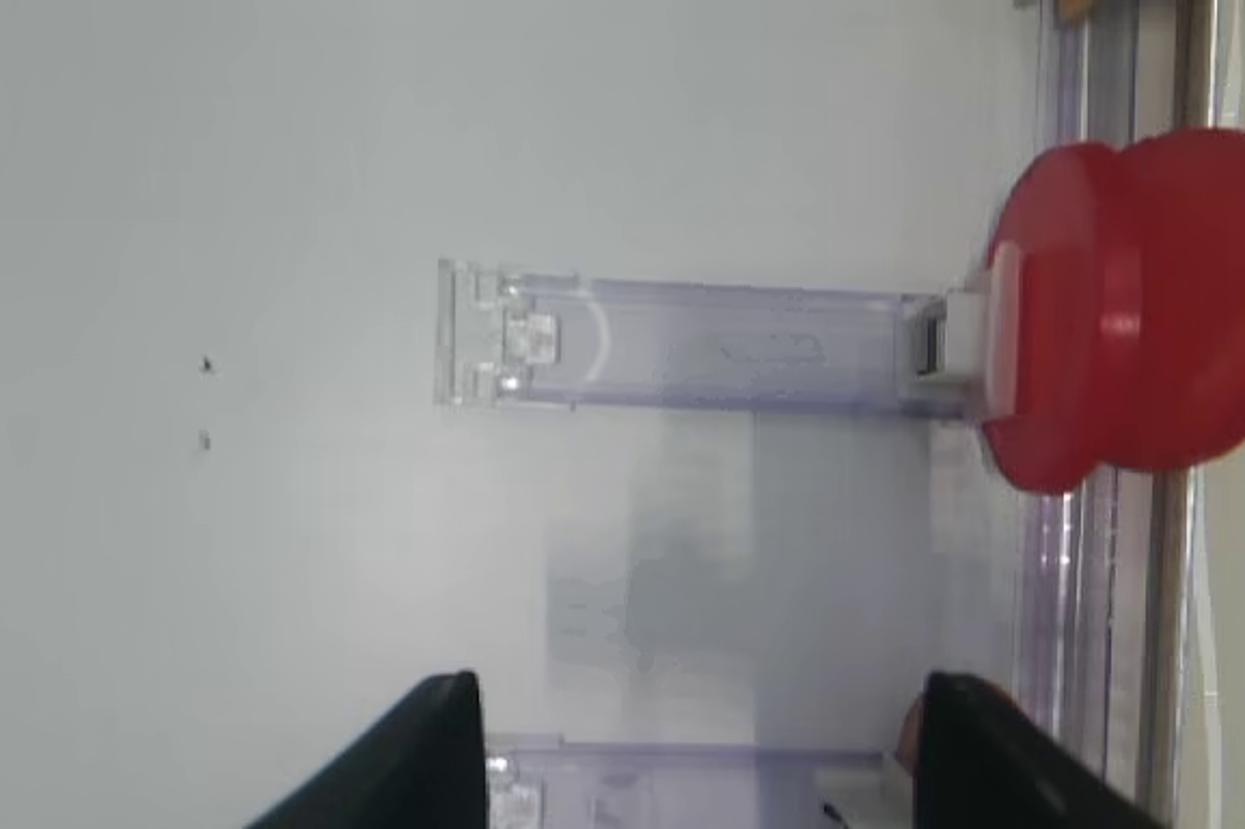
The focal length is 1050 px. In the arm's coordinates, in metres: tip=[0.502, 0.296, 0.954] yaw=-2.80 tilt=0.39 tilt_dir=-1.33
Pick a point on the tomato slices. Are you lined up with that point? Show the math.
Tomato slices: pixel (1155, 303)
Going straight down, the gripper lands at: (666, 579)
Offset right in the picture ~ 0.110 m
Offset up in the picture ~ 0.067 m
Picture right, in the arm's axes = (cos(yaw), sin(yaw)) = (cos(-2.80), sin(-2.80)) = (-0.942, -0.335)
Picture up, in the arm's axes = (-sin(yaw), cos(yaw)) = (0.335, -0.942)
Move = offset right * picture right + offset up * picture up = 0.110 * (-0.942, -0.335) + 0.067 * (0.335, -0.942) = (-0.081, -0.100) m
New position = tip + move = (0.502, 0.296) + (-0.081, -0.100) = (0.421, 0.196) m
Length of the move = sqrt((-0.081)**2 + (-0.100)**2) = 0.129 m
Lined up (within 0.02 m)? 0.129 >= 0.02, so no
